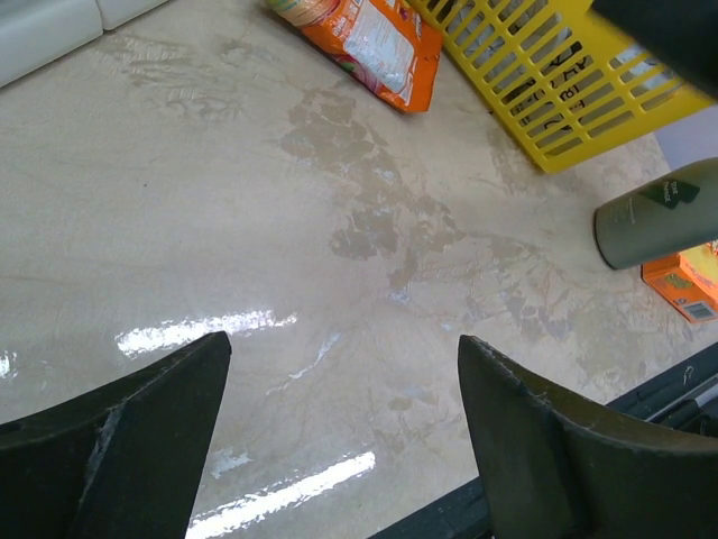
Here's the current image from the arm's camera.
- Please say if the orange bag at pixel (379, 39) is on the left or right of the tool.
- Right
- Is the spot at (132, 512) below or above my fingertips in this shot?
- Below
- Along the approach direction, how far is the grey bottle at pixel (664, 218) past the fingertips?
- 23.7cm
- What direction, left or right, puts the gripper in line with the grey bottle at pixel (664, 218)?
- Right
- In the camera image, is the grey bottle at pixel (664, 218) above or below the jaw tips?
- Above
